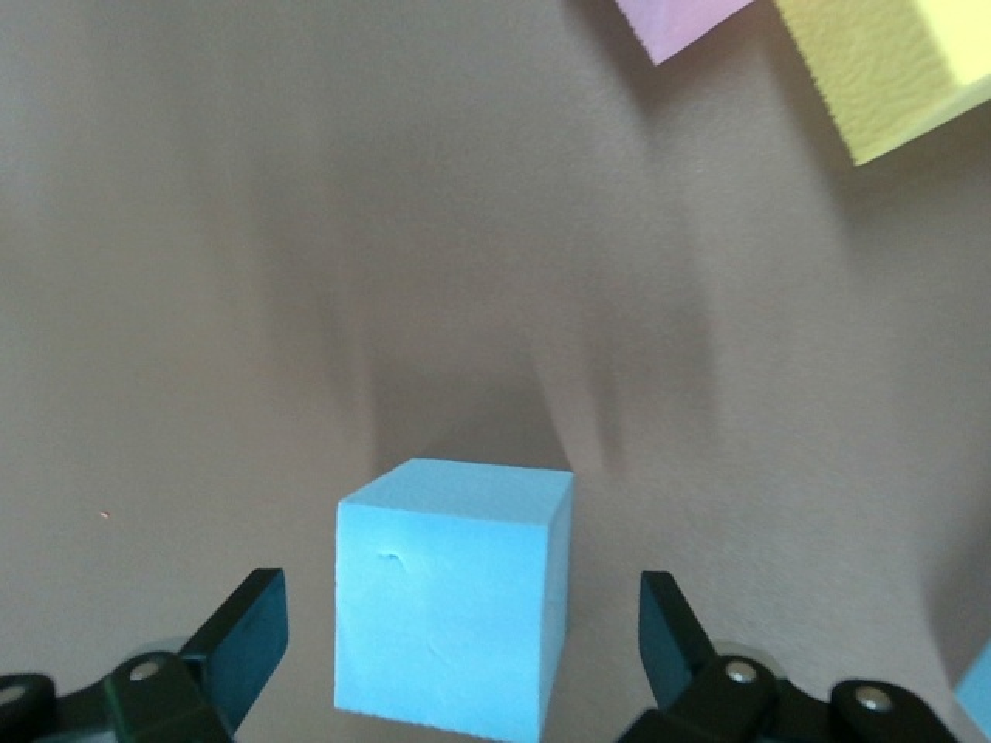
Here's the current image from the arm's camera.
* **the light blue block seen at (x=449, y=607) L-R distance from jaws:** 3 mm to the left
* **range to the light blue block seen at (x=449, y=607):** 159 mm
